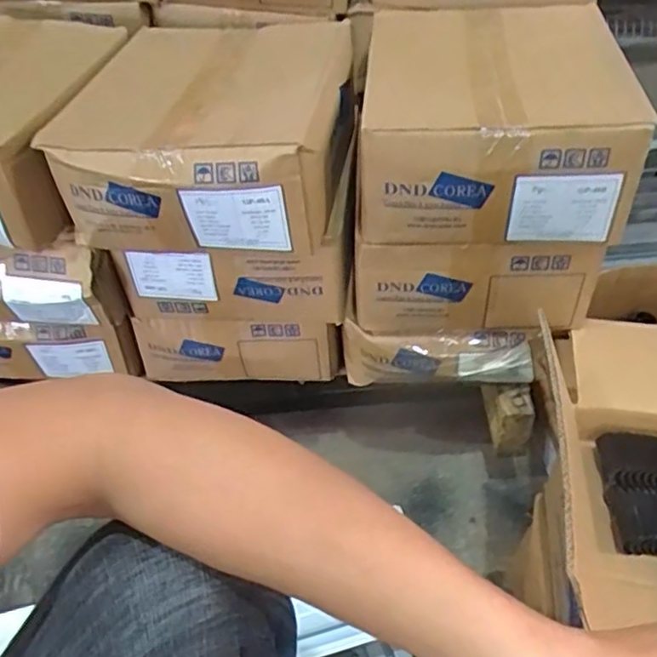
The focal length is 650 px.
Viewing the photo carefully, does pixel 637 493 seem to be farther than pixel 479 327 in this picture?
No

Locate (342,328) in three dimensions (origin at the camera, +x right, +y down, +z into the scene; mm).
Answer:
(18, 1, 823)

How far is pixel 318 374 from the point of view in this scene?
0.896 metres

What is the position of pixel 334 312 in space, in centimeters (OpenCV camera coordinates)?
(0.8, -1.9, 79.7)

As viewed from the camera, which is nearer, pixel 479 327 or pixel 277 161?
pixel 277 161

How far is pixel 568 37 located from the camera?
72.9cm

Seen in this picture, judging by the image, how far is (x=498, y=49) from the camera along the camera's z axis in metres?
0.752

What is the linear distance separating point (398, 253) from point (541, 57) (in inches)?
10.73

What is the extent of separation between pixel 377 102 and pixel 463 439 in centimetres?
56.1

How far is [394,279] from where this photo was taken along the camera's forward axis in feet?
2.425

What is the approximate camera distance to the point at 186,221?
665 mm

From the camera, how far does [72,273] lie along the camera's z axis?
0.759 metres

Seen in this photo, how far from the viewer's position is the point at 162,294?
81.0cm

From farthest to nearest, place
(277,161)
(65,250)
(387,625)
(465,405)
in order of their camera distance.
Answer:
(465,405) > (65,250) > (277,161) > (387,625)

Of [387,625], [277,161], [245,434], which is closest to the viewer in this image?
[387,625]

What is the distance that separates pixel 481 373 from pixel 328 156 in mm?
346

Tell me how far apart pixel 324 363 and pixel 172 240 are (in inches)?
11.23

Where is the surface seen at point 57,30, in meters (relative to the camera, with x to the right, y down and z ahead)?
(-0.365, -0.402, 0.871)

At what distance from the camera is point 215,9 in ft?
3.251

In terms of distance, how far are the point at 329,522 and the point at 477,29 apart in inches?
26.61

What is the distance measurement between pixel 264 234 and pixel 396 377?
0.287 metres

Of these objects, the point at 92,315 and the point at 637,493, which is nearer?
the point at 637,493

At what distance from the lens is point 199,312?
826 millimetres
